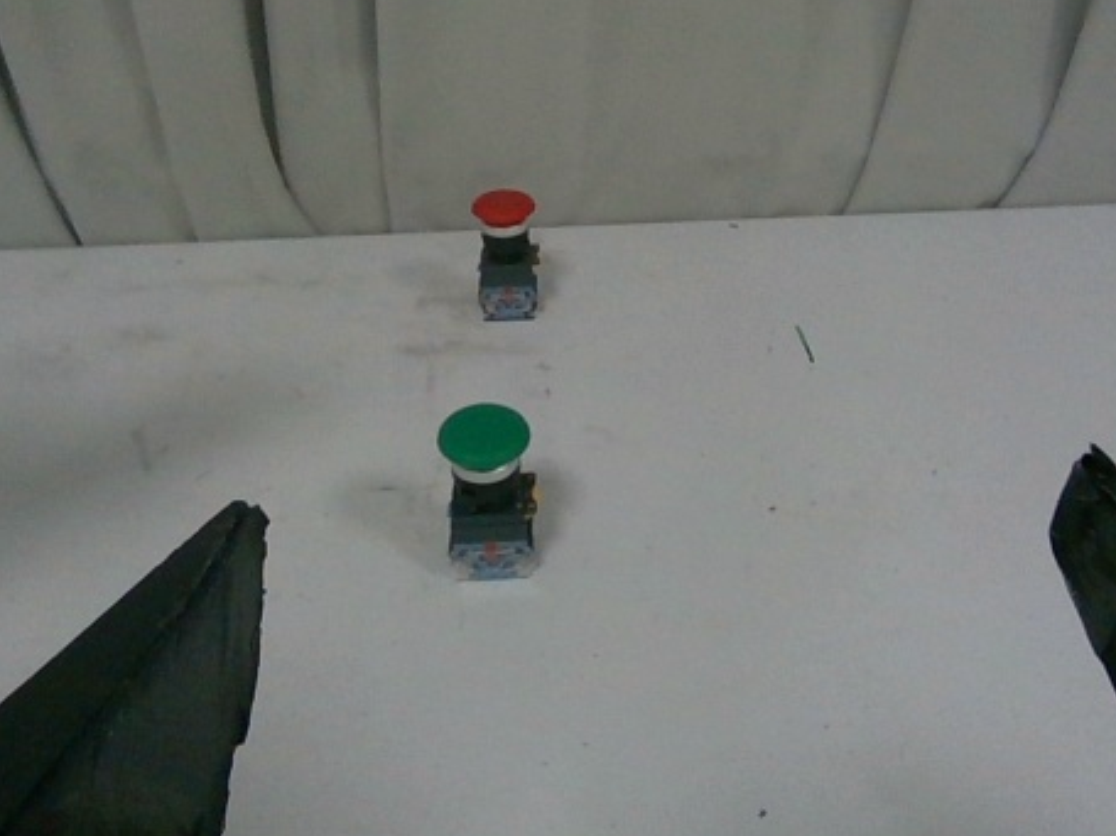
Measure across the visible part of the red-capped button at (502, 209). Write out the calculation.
Physical span ≈ 3.7 cm
Edge pixels: (472, 209), (533, 209)
Span in pixels = 533 - 472 = 61 px
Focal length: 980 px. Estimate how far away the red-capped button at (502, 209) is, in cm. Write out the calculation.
Depth = focal length * physical span / span in pixels = 980 * 3.7 / 61 = 59.4 cm
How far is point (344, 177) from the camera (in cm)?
67.8
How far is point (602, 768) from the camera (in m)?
0.356
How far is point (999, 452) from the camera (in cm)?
49.8
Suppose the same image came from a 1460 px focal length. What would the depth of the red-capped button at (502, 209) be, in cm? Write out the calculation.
Depth = focal length * physical span / span in pixels = 1460 * 3.7 / 61 = 88.6 cm
